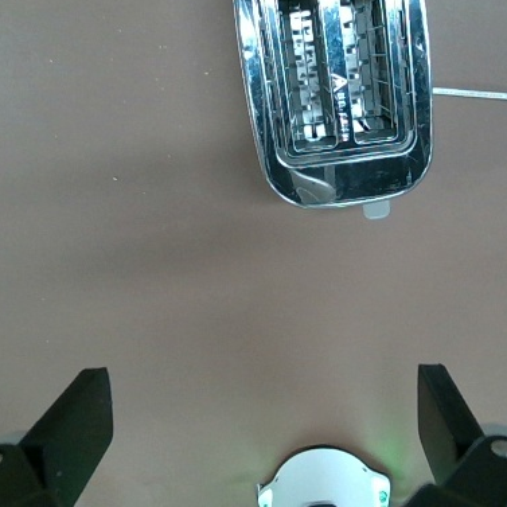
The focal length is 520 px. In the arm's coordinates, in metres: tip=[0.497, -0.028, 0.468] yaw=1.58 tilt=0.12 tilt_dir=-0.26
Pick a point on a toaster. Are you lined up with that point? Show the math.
Toaster: pixel (332, 50)
Where the gripper would land: (294, 177)
Offset right in the image ≈ 0.033 m
Offset up in the image ≈ 0.106 m
Image right, in the arm's axes = (cos(yaw), sin(yaw)) = (cos(1.58), sin(1.58)) = (-0.009, 1.000)
Image up, in the arm's axes = (-sin(yaw), cos(yaw)) = (-1.000, -0.009)
Move = offset right * image right + offset up * image up = 0.033 * (-0.009, 1.000) + 0.106 * (-1.000, -0.009) = (-0.106, 0.032) m
Goal = tip + move = (0.497, -0.028) + (-0.106, 0.032) = (0.391, 0.004) m
Length of the move = sqrt((-0.106)^2 + 0.032^2) = 0.111 m
Lined up (within 0.02 m)? 0.111 >= 0.02, so no
